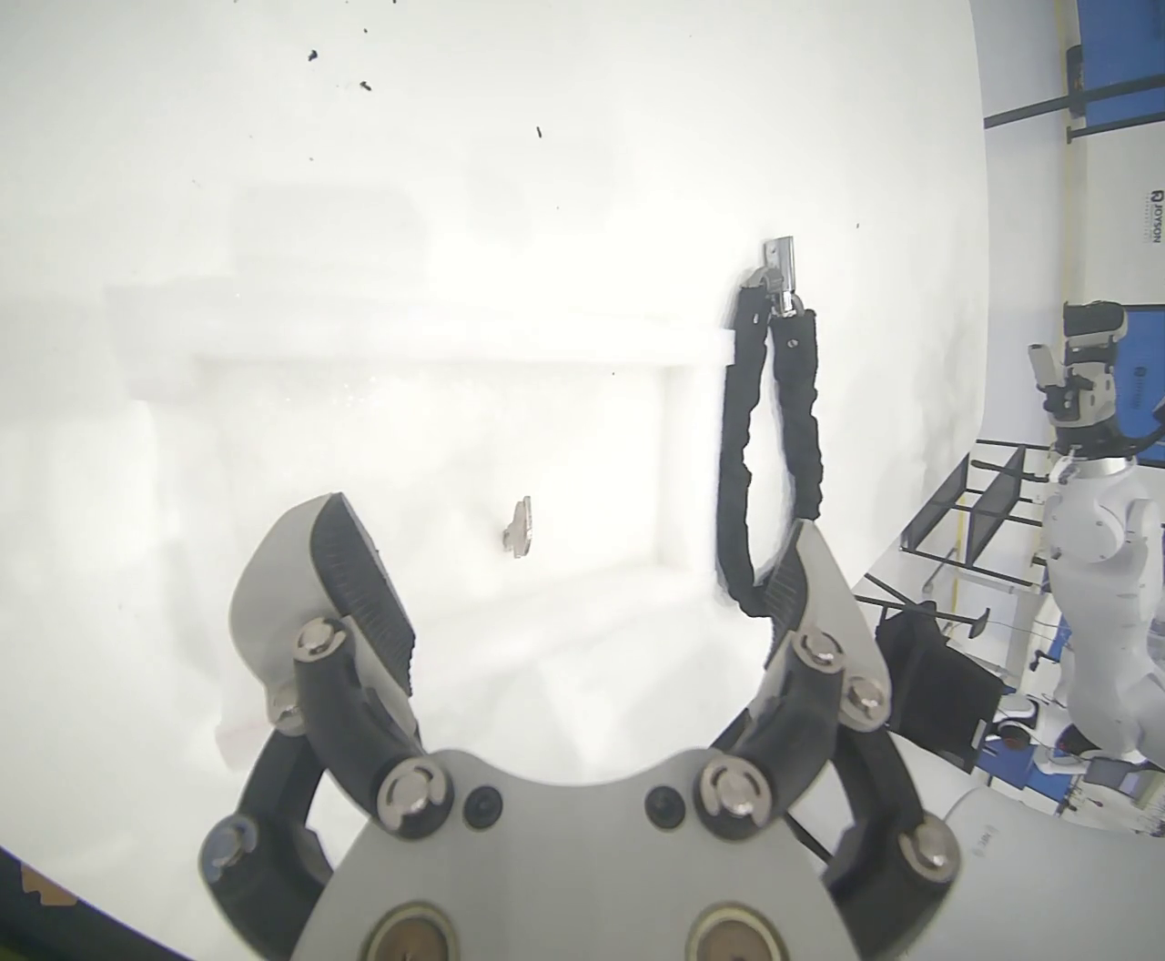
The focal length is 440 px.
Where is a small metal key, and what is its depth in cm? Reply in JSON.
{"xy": [517, 541], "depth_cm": 21.7}
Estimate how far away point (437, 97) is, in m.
0.18
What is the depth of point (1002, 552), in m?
2.98
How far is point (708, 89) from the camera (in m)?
0.25
